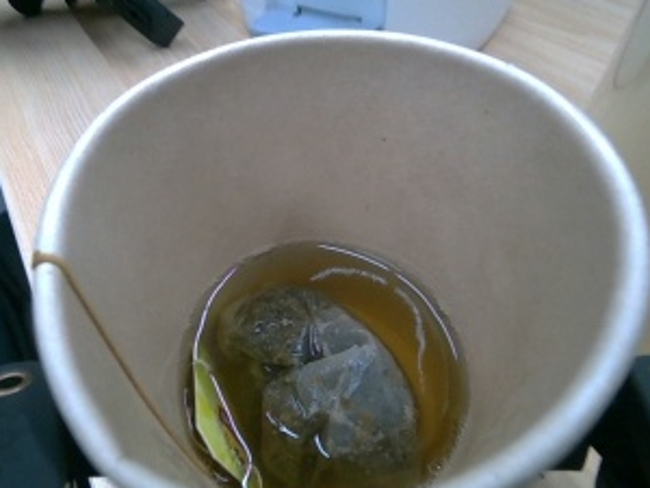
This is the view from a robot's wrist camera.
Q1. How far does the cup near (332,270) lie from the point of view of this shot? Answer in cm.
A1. 14.4 cm

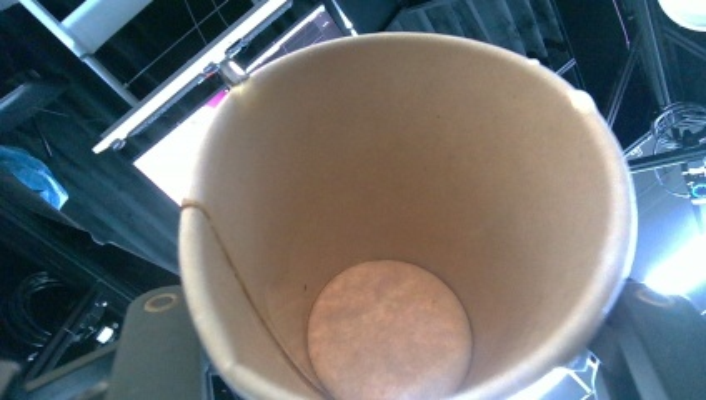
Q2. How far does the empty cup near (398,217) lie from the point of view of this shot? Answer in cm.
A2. 15.6 cm

